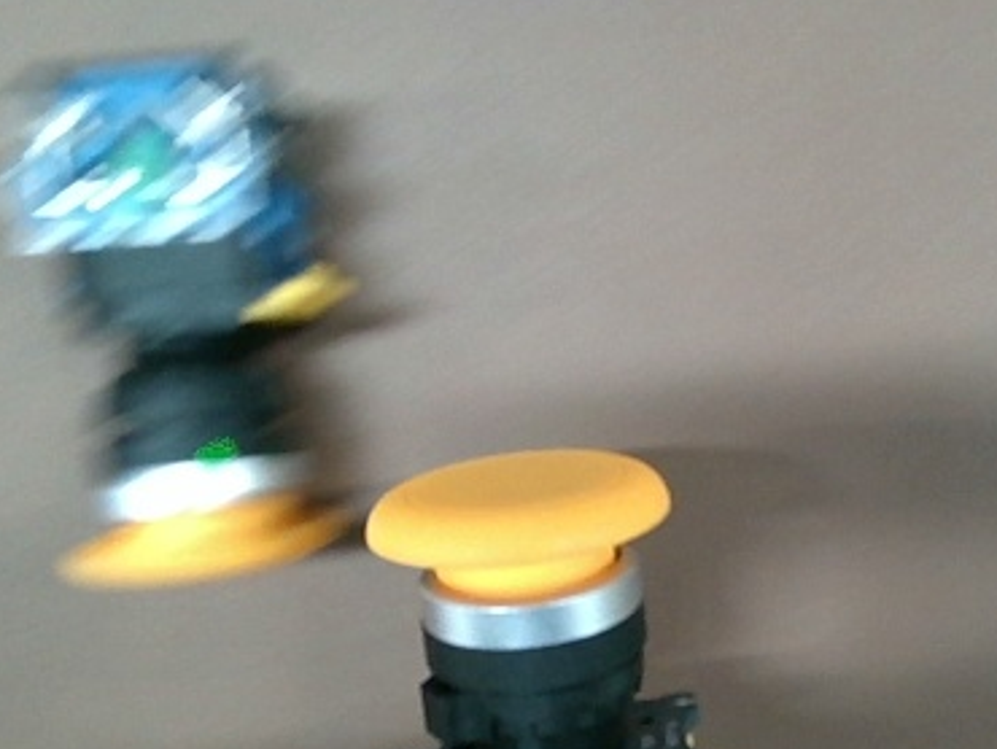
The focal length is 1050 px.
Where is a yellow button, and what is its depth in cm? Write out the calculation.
Position in the image: (510, 529)
Edges: (374, 548), (670, 506)
Span in pixels = sqrt((670 - 374)^2 + (548 - 506)^2) = 299 px
Physical span: about 3.8 cm
Distance = focal length * physical span / span in pixels = 1050 * 3.8 / 299 = 13.3 cm
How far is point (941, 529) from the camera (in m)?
0.18
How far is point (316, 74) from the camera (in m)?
0.18
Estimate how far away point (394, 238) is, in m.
0.18
